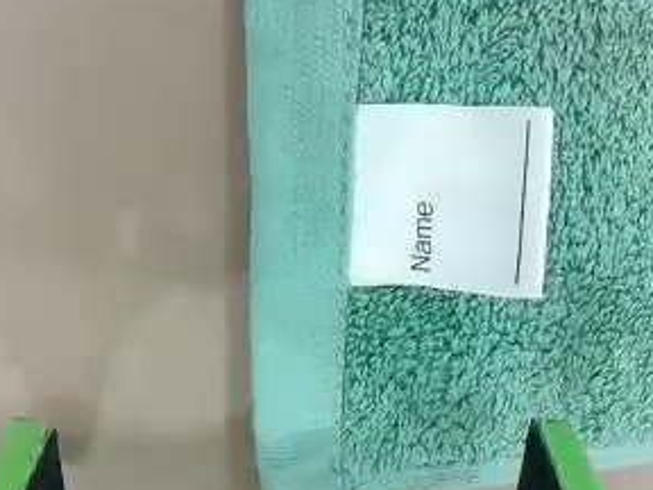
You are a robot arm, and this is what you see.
the spot at pixel (422,364) depth value ... 15 cm.
3D dist the spot at pixel (592,212) to the name label at (447,200) ... 3 cm.
the name label at (447,200) z-depth ... 14 cm.
depth at the spot at pixel (592,212) ... 14 cm.
camera depth of the spot at pixel (284,264) ... 14 cm.
range the spot at pixel (259,275) to the spot at pixel (57,472) ... 5 cm.
